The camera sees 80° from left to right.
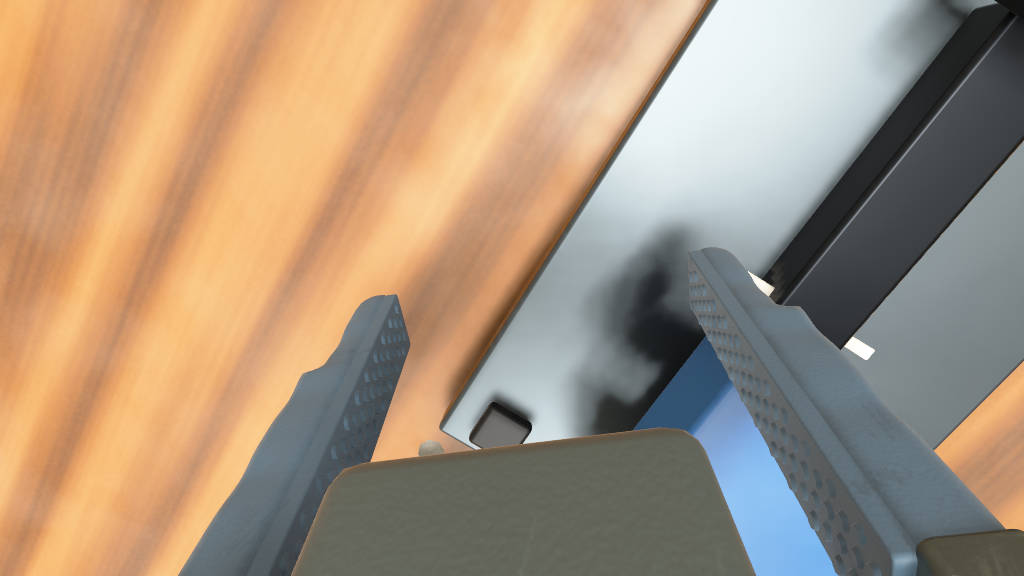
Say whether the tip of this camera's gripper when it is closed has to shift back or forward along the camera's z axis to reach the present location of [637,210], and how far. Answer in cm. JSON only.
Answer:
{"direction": "forward", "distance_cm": 2.8}

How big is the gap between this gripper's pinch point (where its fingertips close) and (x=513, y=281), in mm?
56

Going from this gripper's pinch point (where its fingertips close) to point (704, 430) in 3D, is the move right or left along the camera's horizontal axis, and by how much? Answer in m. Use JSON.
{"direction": "right", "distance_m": 0.037}

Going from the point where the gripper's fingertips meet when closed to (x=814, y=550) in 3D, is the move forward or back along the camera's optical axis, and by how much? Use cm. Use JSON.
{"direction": "back", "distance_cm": 1.9}

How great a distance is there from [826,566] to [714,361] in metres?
0.058

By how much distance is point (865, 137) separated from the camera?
0.182 meters

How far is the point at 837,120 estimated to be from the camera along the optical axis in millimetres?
182

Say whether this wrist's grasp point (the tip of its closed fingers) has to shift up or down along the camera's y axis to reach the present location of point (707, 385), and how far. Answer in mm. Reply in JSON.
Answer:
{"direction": "down", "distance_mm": 21}

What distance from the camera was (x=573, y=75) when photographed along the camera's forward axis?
200mm

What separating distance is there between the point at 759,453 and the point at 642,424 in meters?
0.036

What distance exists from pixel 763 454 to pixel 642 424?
0.037 metres

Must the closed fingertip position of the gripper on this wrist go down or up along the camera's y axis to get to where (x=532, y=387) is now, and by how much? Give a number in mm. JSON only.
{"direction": "down", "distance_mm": 33}

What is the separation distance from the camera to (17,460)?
0.902 feet

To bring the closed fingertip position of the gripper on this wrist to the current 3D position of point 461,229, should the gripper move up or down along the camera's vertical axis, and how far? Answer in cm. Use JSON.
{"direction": "up", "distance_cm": 2.4}

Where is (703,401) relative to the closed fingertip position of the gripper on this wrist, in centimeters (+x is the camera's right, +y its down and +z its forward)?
(3.7, 2.4, -2.3)

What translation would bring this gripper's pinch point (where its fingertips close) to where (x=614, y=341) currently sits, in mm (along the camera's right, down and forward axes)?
(27, 15, 42)

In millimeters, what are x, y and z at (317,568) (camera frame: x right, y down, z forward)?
(-13, 19, 41)

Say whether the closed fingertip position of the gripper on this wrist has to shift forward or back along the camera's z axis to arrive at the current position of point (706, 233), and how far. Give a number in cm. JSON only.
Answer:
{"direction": "forward", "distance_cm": 2.8}

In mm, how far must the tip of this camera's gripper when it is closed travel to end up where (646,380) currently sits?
66

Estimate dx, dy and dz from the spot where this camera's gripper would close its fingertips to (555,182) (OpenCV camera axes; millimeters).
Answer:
(6, -40, 43)
